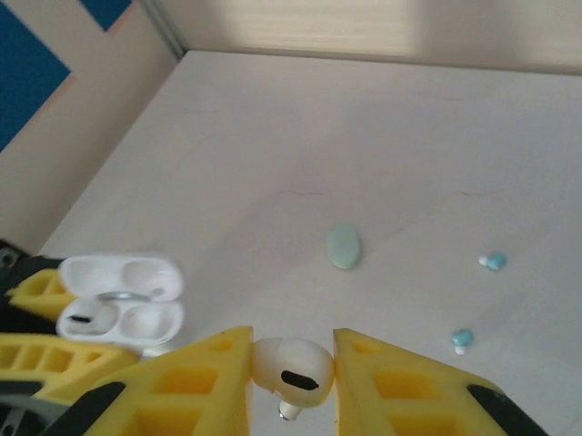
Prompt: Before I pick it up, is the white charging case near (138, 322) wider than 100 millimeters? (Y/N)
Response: N

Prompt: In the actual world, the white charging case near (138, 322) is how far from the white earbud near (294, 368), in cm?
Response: 11.1 centimeters

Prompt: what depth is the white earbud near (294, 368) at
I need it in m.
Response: 0.081 meters

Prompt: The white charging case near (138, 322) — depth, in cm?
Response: 16.5 centimeters

